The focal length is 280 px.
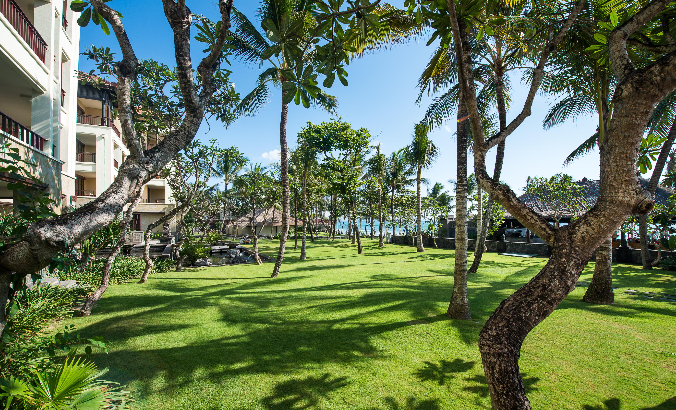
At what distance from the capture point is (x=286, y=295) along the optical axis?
7.43m

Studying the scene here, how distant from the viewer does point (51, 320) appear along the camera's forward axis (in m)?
5.18

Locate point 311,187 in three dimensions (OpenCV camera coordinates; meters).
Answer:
(-2.27, -1.50, 24.23)

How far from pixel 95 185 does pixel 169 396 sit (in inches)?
969

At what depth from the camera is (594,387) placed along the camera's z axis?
3221mm

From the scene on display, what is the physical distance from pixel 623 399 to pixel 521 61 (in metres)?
9.71

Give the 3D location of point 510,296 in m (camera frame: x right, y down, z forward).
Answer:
(1.31, 0.70, 2.14)

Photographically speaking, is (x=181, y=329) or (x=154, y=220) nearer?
(x=181, y=329)

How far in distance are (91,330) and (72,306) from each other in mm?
1921

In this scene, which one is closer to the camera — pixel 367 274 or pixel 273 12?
pixel 273 12

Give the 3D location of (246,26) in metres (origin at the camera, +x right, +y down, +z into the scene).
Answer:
(-3.10, -6.08, 9.62)

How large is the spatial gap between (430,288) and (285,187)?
591 cm

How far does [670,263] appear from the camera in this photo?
10.8m

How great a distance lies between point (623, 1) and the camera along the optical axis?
491 centimetres

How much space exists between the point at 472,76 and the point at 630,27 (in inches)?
133

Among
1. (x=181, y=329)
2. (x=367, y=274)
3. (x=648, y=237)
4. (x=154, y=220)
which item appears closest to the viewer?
(x=181, y=329)

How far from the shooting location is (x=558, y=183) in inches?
574

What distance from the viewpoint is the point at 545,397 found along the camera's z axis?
306 cm

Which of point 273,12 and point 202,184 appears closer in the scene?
point 273,12

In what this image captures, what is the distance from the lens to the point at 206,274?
10922 mm

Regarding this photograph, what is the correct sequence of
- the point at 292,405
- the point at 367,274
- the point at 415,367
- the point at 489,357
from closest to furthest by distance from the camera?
the point at 489,357 → the point at 292,405 → the point at 415,367 → the point at 367,274

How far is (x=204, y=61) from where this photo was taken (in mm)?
3189

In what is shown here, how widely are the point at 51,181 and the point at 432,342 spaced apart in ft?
38.8
